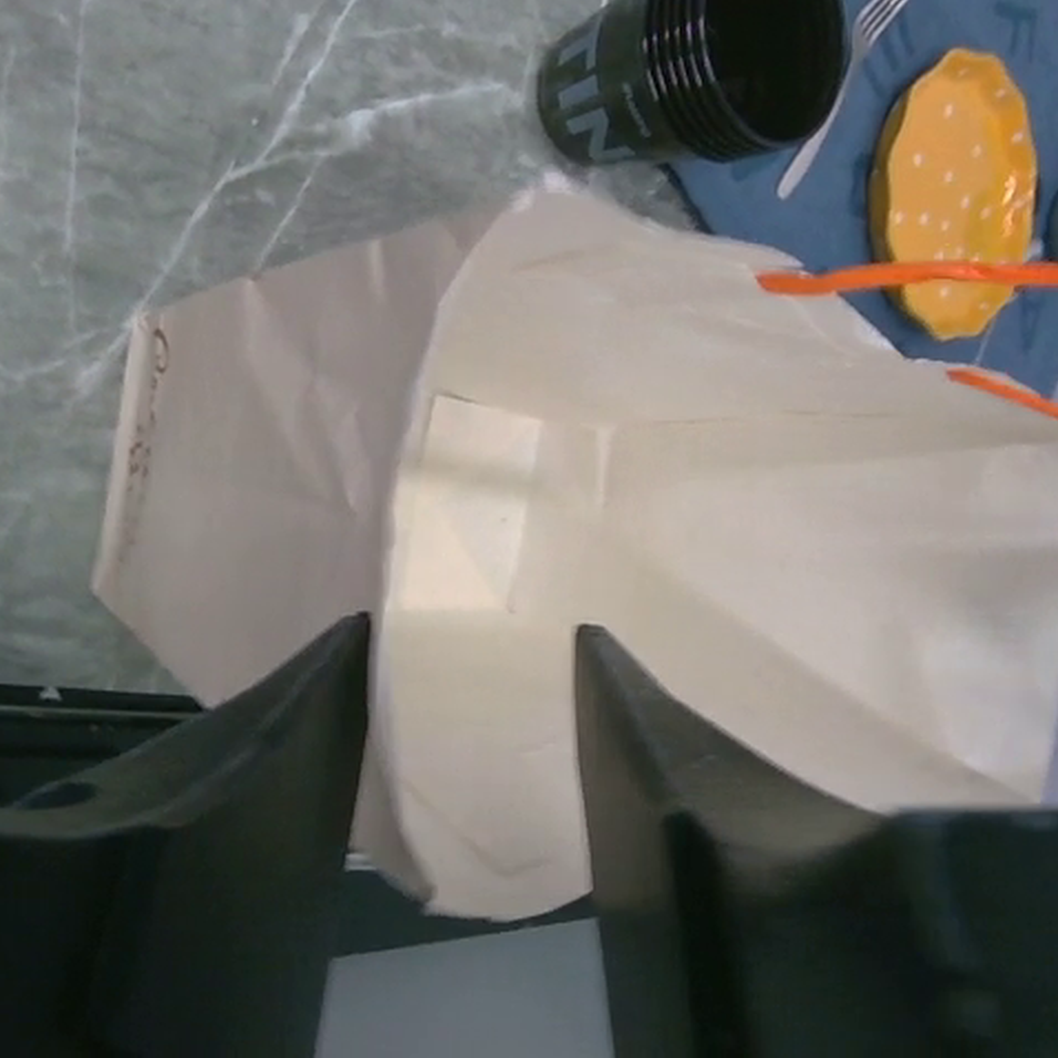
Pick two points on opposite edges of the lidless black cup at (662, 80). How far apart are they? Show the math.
Real size ~ 13.9 cm
Endpoints: (538, 80), (842, 80)
Size in the image = 842 - 538 = 304 px
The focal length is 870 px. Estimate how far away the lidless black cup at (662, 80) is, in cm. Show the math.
Depth = focal length * real size / size in the image = 870 * 13.9 / 304 = 39.8 cm
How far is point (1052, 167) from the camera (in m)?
0.717
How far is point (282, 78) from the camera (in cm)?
35.9
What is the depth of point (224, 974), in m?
0.078
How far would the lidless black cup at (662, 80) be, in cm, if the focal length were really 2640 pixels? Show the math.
Depth = focal length * real size / size in the image = 2640 * 13.9 / 304 = 120.7 cm
